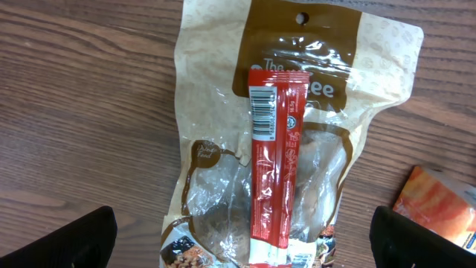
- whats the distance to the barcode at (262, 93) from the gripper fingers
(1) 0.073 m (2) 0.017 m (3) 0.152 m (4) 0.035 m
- 1
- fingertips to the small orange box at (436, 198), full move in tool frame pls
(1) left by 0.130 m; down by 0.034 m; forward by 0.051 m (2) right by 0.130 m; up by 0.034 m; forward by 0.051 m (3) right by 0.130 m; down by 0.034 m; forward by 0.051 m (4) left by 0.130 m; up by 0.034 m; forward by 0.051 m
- 3
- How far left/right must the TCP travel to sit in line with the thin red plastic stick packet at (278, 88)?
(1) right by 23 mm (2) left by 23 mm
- 1
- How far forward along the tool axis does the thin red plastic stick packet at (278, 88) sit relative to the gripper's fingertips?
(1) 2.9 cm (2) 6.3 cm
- 2
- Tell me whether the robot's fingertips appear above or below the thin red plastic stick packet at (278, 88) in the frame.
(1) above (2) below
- 2
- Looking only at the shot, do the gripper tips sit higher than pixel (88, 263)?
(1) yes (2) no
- 1
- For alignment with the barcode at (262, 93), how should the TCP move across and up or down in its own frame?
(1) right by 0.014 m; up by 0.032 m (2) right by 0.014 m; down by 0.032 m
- 1
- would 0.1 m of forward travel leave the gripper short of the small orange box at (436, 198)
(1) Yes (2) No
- 2
